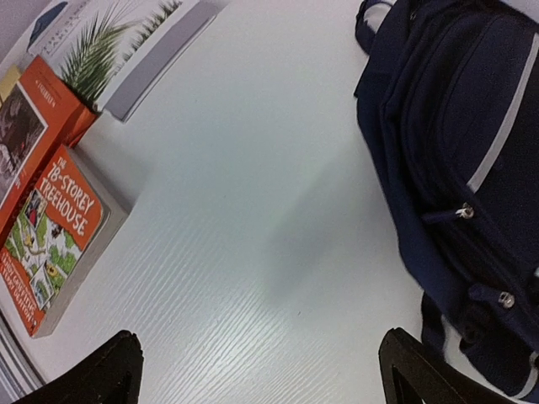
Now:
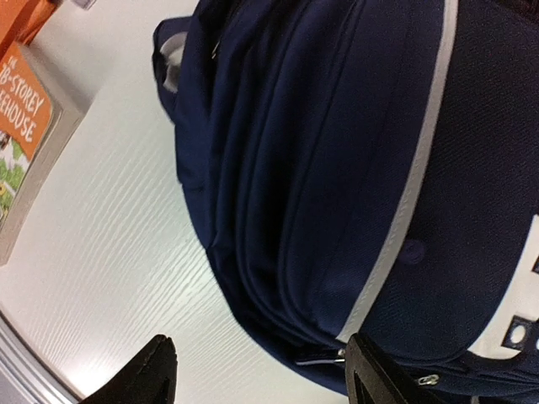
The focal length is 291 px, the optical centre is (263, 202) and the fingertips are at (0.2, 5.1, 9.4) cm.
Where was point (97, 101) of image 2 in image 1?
[138, 205]
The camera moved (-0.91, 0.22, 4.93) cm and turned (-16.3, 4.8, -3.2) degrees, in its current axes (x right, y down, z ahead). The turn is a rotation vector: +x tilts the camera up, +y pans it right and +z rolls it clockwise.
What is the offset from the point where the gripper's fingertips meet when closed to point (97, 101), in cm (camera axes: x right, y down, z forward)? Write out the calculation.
Match in image 1: (138, 205)
Lens distortion: too large to triangulate
Estimated depth: about 20.3 cm
Right of the camera: about -13.7 cm
Down from the camera: about -8.4 cm
Offset = (right, down, depth) - fingertips = (-13.7, -8.4, 20.3) - (0.2, 5.1, 9.4) = (-13.9, -13.5, 10.9) cm
Would closing now pinch that exact spot? no
